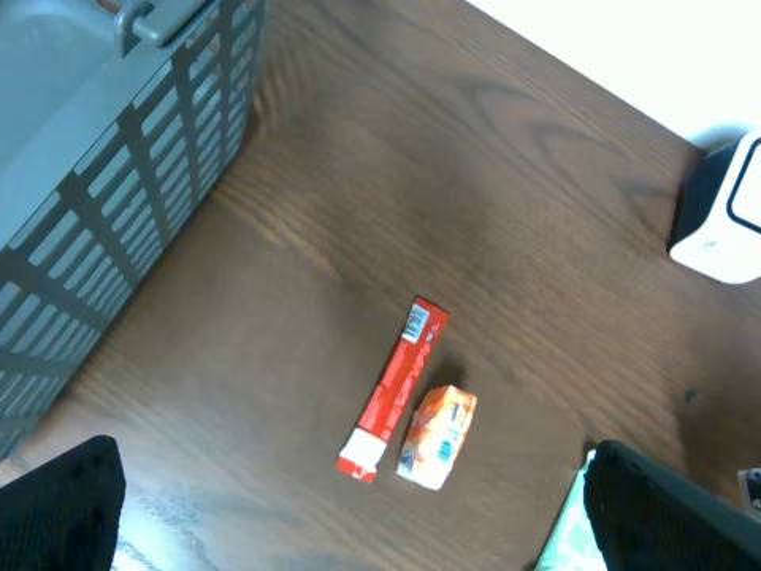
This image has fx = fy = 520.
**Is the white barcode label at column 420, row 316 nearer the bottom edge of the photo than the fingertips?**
No.

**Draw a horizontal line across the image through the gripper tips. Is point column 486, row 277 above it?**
Yes.

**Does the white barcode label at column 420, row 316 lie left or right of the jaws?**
Compared with the jaws, the white barcode label at column 420, row 316 is off to the right.

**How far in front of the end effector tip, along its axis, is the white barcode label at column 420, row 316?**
Counting only the direction the gripper points, the white barcode label at column 420, row 316 is ahead of the jaw tips by 31.8 cm.

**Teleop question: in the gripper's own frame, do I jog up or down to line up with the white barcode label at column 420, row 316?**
For pointing at the white barcode label at column 420, row 316, the required vertical shift in gripper coordinates is down.

